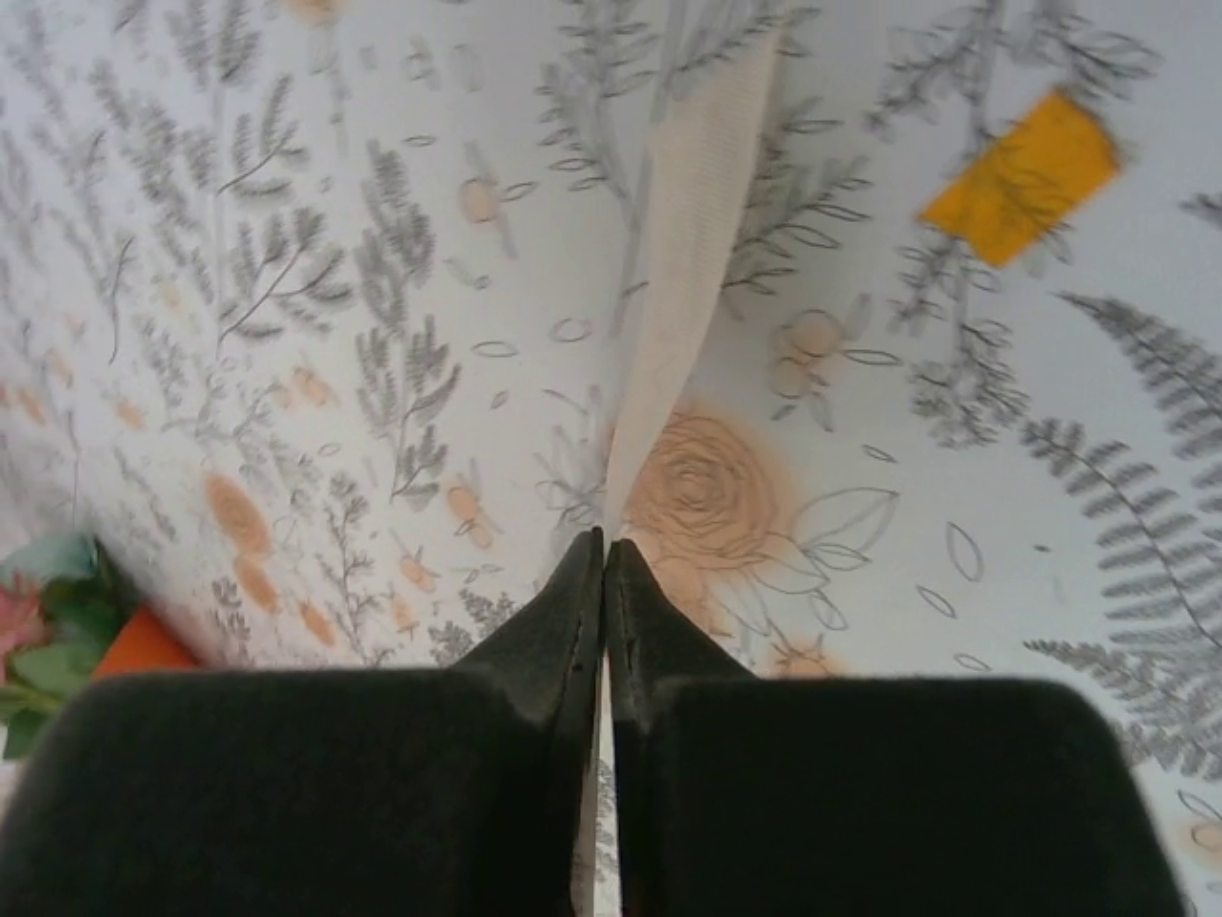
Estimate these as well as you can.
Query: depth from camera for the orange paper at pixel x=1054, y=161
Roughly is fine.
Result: Approximately 4 inches.
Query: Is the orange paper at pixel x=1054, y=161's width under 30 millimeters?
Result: Yes.
